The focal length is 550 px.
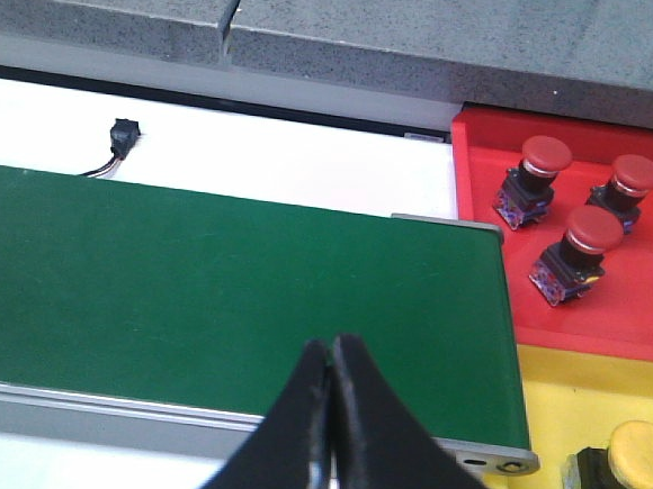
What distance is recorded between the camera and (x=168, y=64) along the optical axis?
0.512 metres

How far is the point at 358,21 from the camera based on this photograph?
0.489 m

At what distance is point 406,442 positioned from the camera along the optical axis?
76 mm

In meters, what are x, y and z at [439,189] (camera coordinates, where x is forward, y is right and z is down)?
(0.500, 0.102, -0.050)

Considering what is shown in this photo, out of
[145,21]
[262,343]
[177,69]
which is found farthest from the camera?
[177,69]

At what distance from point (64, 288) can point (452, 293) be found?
228 mm

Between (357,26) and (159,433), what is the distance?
14.27 inches

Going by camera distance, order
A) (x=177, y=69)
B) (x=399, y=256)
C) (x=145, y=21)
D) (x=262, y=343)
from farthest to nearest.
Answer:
(x=177, y=69) → (x=145, y=21) → (x=399, y=256) → (x=262, y=343)

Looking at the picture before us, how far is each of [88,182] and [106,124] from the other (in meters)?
0.166

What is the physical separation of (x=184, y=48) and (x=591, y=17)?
389 mm

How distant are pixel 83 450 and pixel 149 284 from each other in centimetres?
10.5

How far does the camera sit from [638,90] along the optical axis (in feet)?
1.532

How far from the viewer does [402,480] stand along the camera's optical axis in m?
0.067

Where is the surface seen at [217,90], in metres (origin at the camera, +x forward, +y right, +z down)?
(0.532, -0.105, -0.149)

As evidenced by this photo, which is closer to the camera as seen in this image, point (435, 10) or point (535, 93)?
point (535, 93)

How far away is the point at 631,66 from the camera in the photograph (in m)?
0.484

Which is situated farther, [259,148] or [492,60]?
[259,148]

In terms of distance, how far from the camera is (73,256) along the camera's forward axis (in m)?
0.334

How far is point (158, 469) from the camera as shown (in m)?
0.330

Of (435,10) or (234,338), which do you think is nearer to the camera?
(234,338)

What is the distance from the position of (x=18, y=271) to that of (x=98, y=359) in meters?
0.078

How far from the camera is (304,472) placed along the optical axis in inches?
2.71

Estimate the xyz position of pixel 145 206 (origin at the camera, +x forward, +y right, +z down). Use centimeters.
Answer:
(36.3, -11.8, -2.5)
